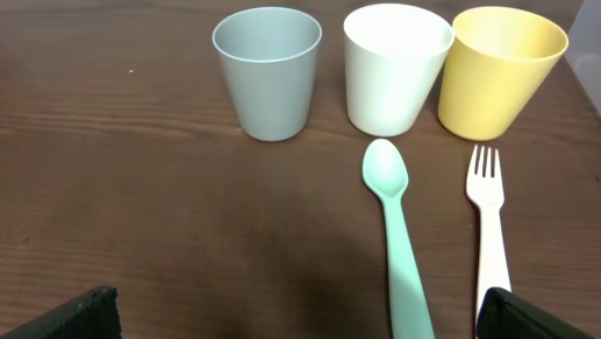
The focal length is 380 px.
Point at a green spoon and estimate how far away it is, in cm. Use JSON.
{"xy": [385, 169], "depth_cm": 28.1}
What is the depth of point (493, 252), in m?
0.236
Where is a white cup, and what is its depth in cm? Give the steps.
Pixel: (398, 34)
Edge pixels: (399, 5), (399, 133)
Apparent size = 133 − 5 = 128 px
Real size ≈ 9.9 cm
Depth = focal length × real size ÷ apparent size = 380 × 9.9 ÷ 128 = 29.4 cm
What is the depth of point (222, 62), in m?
0.259
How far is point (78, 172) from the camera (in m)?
0.293
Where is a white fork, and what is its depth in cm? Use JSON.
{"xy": [485, 195], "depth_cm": 26.9}
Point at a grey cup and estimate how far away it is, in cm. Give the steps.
Pixel: (265, 37)
Edge pixels: (267, 7), (267, 140)
Apparent size = 140 − 7 = 133 px
Real size ≈ 10.2 cm
Depth = focal length × real size ÷ apparent size = 380 × 10.2 ÷ 133 = 29.1 cm
